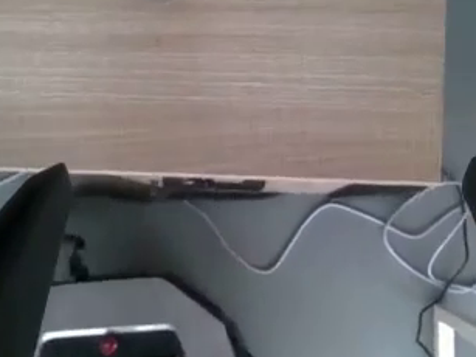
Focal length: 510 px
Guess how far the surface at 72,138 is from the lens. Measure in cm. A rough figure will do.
41 cm
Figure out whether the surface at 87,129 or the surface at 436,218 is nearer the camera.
the surface at 87,129
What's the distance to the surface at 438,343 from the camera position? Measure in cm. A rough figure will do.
103 cm
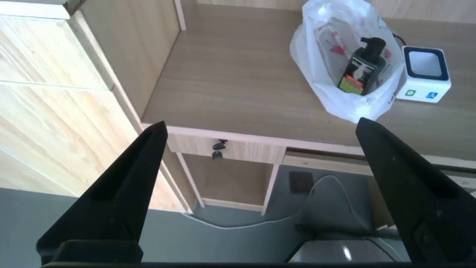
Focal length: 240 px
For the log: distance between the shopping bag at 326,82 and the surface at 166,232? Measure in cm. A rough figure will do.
88 cm
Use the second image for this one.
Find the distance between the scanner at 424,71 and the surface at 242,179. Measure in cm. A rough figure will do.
71 cm
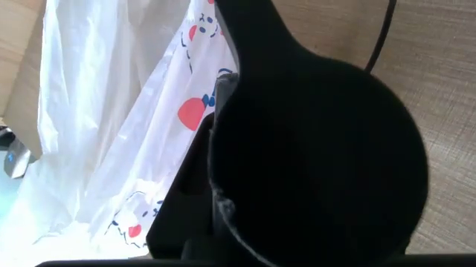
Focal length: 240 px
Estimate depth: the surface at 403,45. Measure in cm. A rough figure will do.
16 cm
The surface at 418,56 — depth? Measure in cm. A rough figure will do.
16 cm
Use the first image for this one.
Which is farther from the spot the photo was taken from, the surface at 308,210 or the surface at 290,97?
the surface at 308,210
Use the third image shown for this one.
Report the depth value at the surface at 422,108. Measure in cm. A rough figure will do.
15 cm
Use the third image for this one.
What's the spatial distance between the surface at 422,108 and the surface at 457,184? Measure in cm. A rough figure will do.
5 cm
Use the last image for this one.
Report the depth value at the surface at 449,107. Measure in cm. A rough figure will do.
15 cm
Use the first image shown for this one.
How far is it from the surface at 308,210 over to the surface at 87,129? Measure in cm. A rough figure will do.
73 cm
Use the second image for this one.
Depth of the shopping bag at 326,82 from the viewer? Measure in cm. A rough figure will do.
47 cm
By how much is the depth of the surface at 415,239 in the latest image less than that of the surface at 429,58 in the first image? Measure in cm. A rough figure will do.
26 cm
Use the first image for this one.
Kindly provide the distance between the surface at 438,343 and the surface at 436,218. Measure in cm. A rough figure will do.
26 cm
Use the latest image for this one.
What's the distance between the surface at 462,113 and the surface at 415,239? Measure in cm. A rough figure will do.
8 cm
